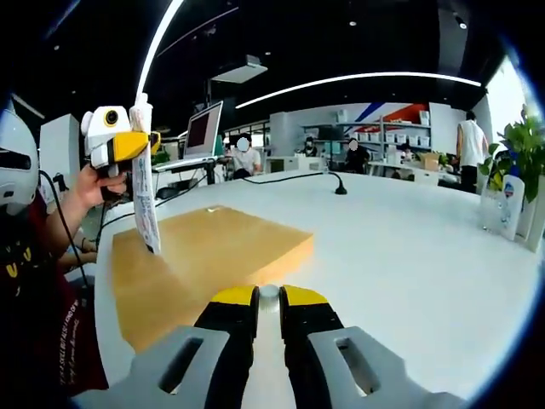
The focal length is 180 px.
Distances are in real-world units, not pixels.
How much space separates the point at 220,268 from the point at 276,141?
6062mm

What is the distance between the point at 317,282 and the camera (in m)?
0.168

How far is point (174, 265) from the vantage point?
0.152 meters

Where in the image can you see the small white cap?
(269, 292)

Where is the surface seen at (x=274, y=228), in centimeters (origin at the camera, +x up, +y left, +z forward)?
(-3.1, -0.7, 23.5)

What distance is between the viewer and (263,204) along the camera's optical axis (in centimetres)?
44.9

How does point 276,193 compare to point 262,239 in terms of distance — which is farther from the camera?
point 276,193

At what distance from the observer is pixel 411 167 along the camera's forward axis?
235.0 centimetres

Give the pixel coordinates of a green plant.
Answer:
[521, 136]

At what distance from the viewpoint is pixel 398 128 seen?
3.842 m

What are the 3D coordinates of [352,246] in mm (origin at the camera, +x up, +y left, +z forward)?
(-58, -116, 228)

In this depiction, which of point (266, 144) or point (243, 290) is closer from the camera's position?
point (243, 290)

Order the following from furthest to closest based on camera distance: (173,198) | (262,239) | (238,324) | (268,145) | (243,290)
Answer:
1. (268,145)
2. (173,198)
3. (262,239)
4. (243,290)
5. (238,324)

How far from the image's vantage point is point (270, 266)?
6.28 inches

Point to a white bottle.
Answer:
(508, 207)

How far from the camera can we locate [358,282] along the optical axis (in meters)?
0.158

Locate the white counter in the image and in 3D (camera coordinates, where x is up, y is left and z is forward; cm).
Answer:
(400, 256), at (-6.8, -17.5, 18.7)

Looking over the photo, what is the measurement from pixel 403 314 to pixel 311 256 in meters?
0.133

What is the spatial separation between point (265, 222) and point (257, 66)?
3.749m

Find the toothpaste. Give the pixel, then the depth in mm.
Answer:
(145,183), 143 mm

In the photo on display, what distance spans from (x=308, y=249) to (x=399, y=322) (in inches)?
5.32

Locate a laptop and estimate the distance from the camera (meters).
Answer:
(203,132), 0.746 meters

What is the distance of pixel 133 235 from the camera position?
211 millimetres
